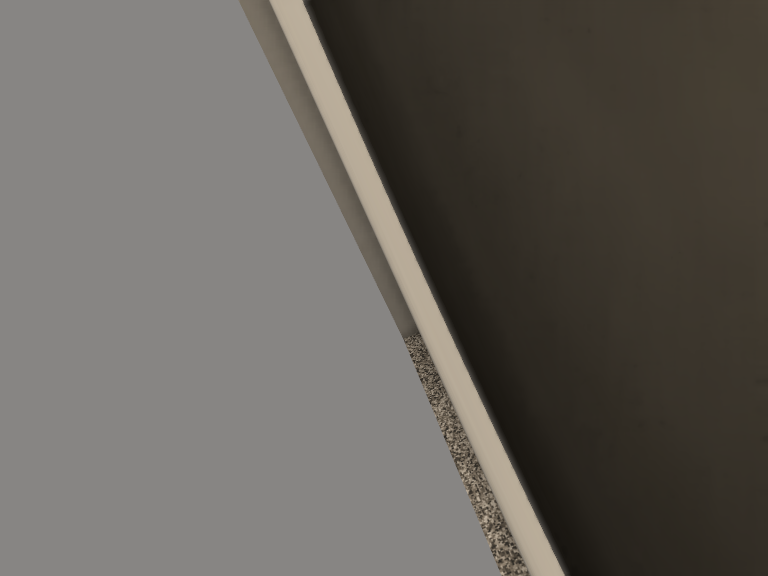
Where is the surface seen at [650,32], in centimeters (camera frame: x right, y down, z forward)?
(4.1, -3.9, 8.7)

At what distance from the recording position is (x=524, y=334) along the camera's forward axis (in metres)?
0.306

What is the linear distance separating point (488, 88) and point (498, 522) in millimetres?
1145

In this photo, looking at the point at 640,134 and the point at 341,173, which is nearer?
the point at 640,134

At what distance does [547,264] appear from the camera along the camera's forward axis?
20.1 centimetres

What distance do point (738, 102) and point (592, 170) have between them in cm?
5.4

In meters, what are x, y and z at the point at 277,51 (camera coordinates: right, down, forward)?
(-0.205, -0.456, 1.100)

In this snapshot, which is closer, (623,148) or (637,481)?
(623,148)

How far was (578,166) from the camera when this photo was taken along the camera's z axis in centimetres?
13.6

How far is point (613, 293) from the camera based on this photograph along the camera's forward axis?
15.1cm

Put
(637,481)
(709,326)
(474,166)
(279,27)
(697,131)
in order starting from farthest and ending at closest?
(279,27), (474,166), (637,481), (709,326), (697,131)

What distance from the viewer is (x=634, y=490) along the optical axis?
223mm

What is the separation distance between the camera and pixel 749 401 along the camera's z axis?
107 mm

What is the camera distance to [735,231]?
8.8cm

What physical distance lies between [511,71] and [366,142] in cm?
81.9

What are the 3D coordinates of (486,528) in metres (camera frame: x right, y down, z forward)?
(0.209, 0.491, 1.166)

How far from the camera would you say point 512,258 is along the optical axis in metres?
0.252

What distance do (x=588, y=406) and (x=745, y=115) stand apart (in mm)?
179

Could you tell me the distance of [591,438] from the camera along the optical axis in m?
0.257

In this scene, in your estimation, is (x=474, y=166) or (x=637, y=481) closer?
(x=637, y=481)

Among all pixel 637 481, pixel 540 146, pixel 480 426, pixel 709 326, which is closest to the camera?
pixel 480 426

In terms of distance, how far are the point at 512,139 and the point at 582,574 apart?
1.873 feet

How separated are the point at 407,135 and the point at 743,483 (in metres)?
0.329
